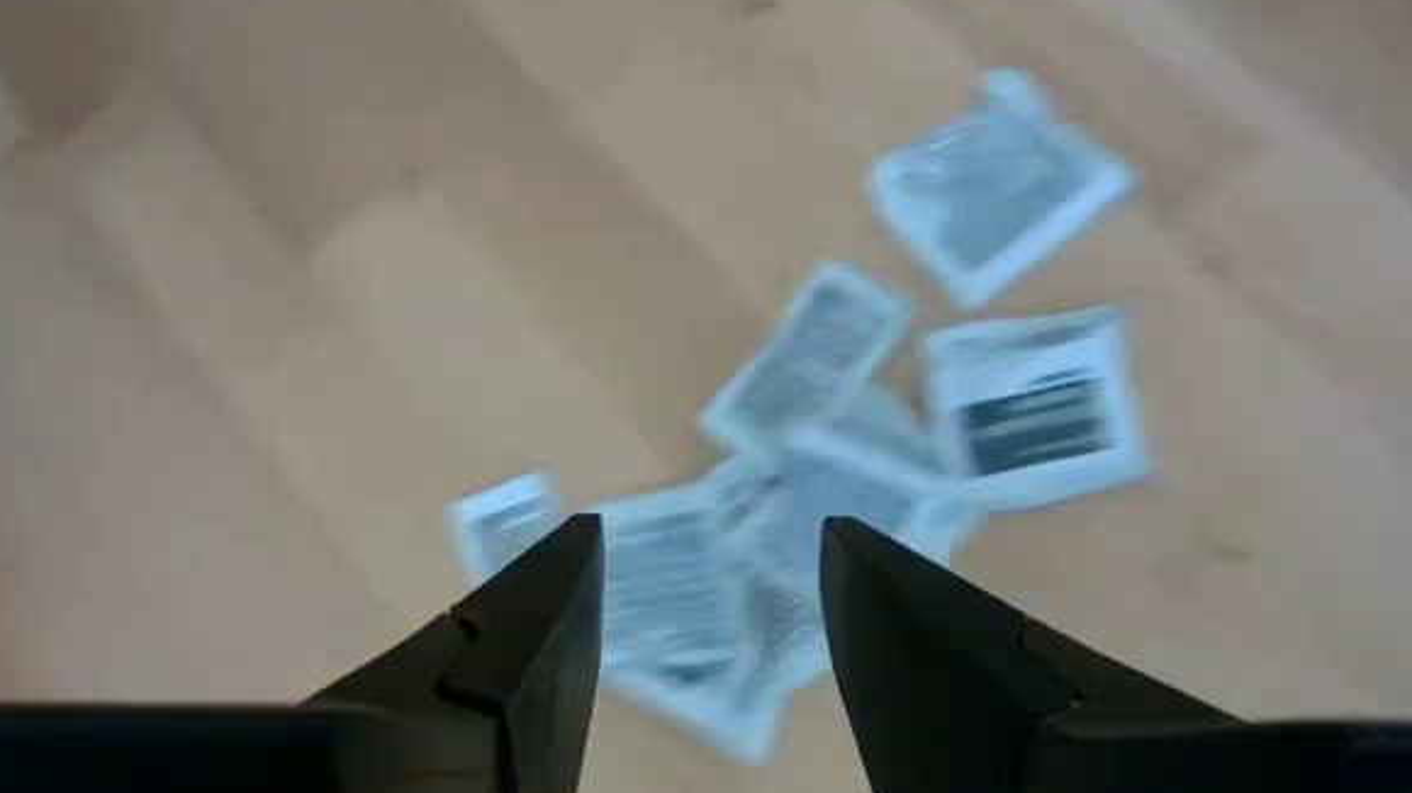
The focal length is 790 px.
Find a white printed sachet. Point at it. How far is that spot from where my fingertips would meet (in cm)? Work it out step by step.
Where the fingertips would meet: at (718, 552), depth: about 11.0 cm
White printed sachet: at (1035, 407), depth: about 19.9 cm
Forward = object depth - fingertip depth = 19.9 - 11.0 = 8.9 cm
Right of the fingertips: about 8.9 cm
Down from the fingertips: about -2.1 cm
Straight-line distance = sqrt(forward^2 + right^2 + down^2) = sqrt(8.9^2 + 8.9^2 + (-2.1)^2) = 12.8 cm
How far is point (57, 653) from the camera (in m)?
0.26
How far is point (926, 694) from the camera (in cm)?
7.5
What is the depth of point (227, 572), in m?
0.25
